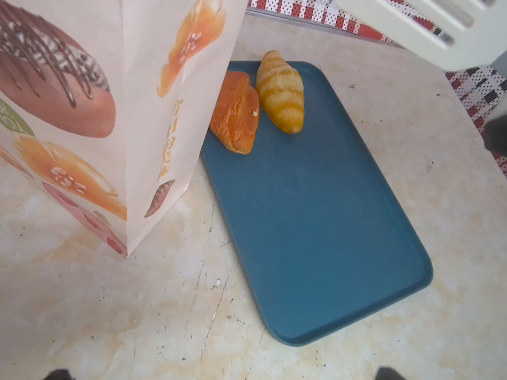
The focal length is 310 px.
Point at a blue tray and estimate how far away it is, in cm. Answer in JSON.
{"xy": [332, 253], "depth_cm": 38.8}
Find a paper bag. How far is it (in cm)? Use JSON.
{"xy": [74, 42], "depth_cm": 11.3}
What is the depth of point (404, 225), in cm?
44.1
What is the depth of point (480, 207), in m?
0.529
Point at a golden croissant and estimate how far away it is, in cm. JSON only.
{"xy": [278, 78], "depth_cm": 43.0}
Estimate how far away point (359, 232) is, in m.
0.414
